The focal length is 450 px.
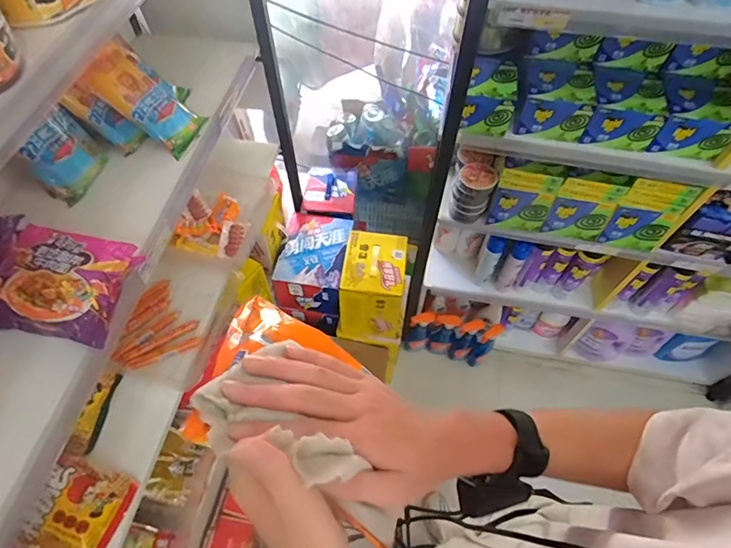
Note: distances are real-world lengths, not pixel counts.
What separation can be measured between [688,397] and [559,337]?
0.504 m

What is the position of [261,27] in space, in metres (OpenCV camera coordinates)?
(-0.241, -0.572, 1.036)

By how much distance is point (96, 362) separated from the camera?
2.024 feet

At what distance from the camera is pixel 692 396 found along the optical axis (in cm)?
162.8

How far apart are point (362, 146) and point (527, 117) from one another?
733mm

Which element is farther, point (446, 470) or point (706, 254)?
point (706, 254)

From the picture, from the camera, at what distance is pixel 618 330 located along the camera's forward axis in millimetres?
1482

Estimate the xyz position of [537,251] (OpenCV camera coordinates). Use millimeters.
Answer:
(475, -61, 1232)

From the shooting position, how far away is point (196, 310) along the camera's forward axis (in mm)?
1017

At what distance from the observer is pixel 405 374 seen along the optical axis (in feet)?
5.757

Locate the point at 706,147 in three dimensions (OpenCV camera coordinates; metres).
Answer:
(0.663, -0.246, 0.867)

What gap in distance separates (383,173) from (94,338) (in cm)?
120.3

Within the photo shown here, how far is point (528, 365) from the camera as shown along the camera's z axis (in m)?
1.683

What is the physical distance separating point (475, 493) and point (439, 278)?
1.058m

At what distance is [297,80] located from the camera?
2.239 meters

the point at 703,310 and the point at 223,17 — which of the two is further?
the point at 703,310

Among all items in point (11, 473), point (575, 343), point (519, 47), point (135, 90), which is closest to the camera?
point (11, 473)

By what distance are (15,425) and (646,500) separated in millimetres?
742

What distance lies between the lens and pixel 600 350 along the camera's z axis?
158.1 cm

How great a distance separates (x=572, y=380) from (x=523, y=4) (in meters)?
1.348

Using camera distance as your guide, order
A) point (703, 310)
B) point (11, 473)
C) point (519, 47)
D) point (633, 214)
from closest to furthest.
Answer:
point (11, 473) < point (519, 47) < point (633, 214) < point (703, 310)

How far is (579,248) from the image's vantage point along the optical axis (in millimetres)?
1153

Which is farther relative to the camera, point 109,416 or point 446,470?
point 109,416
